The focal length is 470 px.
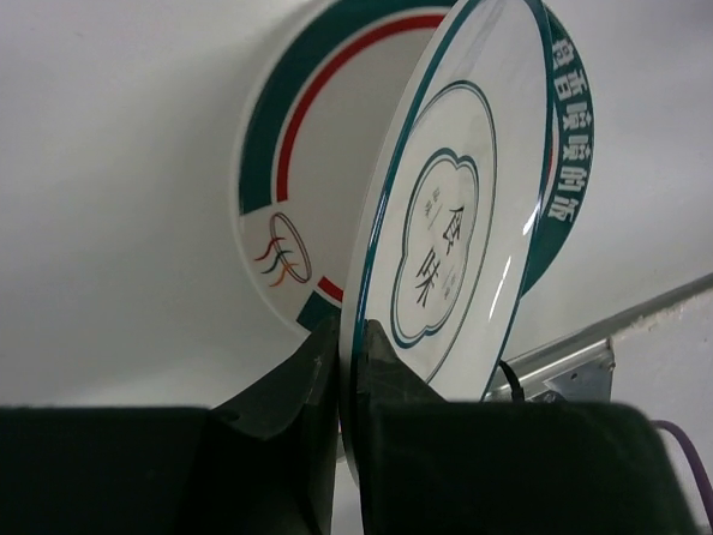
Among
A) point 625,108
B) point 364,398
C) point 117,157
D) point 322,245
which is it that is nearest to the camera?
point 364,398

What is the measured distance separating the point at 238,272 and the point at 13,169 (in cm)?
9.8

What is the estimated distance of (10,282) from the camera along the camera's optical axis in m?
0.200

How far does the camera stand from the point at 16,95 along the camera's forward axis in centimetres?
17.6

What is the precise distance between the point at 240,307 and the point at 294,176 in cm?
7.3

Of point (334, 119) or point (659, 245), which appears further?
point (659, 245)

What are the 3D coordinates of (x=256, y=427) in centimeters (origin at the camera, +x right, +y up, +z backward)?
(-1.4, -2.3, -6.7)

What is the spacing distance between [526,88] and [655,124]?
0.145 metres

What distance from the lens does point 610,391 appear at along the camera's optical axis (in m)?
0.379

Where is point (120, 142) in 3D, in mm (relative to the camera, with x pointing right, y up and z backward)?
(-96, 51, -193)

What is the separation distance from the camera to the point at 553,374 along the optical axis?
348 millimetres

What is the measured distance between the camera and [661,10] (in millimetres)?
254

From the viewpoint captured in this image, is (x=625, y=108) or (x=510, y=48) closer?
(x=510, y=48)

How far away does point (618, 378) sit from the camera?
14.85 inches

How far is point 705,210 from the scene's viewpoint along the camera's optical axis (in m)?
0.336

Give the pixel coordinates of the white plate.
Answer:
(443, 224)

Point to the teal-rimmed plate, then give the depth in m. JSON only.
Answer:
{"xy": [300, 139], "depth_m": 0.217}

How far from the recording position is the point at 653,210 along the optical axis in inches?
12.52

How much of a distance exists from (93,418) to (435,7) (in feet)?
0.743
